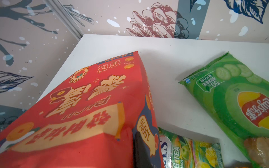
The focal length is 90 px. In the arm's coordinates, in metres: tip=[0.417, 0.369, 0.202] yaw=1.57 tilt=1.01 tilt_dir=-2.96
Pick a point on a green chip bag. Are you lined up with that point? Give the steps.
Green chip bag: at (232, 94)
Spot straight below the gripper: (133, 136)
Offset right in the picture: about 0.189 m
Offset up in the picture: about 0.077 m
Picture right, in the arm's axes = (cos(yaw), sin(yaw)) = (cos(1.57), sin(1.57)) = (0.001, 1.000)
Picture up, in the arm's axes = (-sin(yaw), cos(yaw)) = (-1.000, 0.001)
Move = offset right * picture right + offset up * picture up = 0.189 * (0.001, 1.000) + 0.077 * (-1.000, 0.001) = (-0.077, 0.189) m
Goal = tip + move = (0.417, 0.369) + (-0.077, 0.189) = (0.340, 0.558) m
Distance to move = sqrt((-0.077)^2 + 0.189^2) = 0.204 m
Lined up (within 0.02 m)? 0.204 >= 0.02, so no
